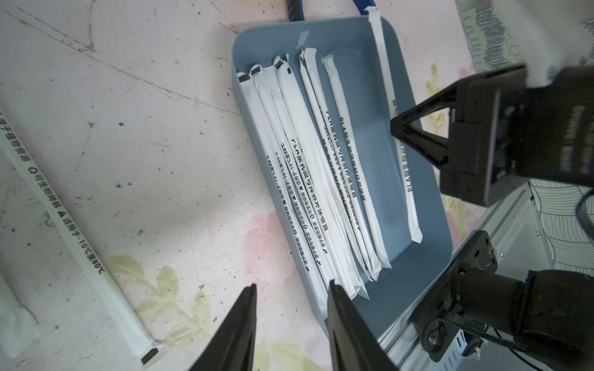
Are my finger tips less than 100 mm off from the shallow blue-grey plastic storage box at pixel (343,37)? no
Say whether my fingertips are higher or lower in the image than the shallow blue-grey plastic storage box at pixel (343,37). lower
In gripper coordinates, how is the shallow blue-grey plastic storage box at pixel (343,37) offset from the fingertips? right: 52 mm, up: 115 mm and forward: 193 mm
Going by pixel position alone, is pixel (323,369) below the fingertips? yes
